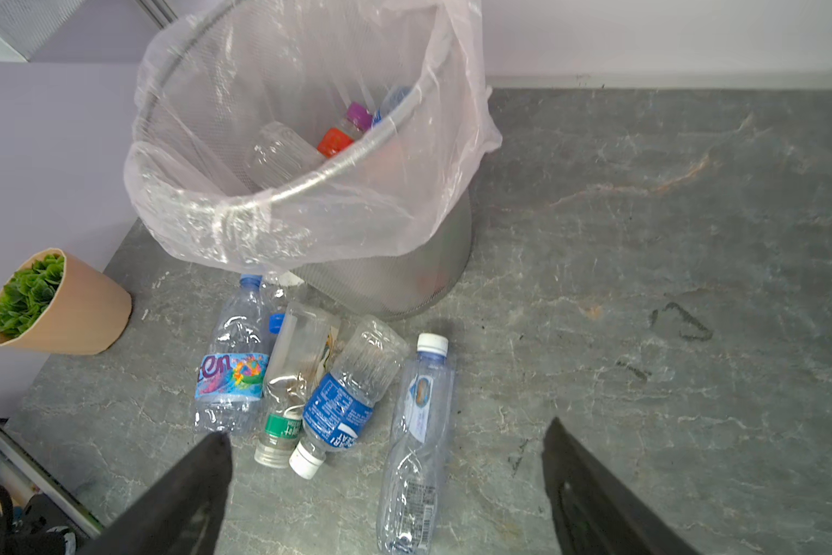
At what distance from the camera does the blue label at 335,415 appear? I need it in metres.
roughly 0.365 metres
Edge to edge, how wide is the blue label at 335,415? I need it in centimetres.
roughly 6.0 centimetres
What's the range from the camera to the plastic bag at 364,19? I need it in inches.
roughly 13.3 inches
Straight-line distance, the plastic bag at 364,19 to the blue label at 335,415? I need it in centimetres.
roughly 35.5 centimetres
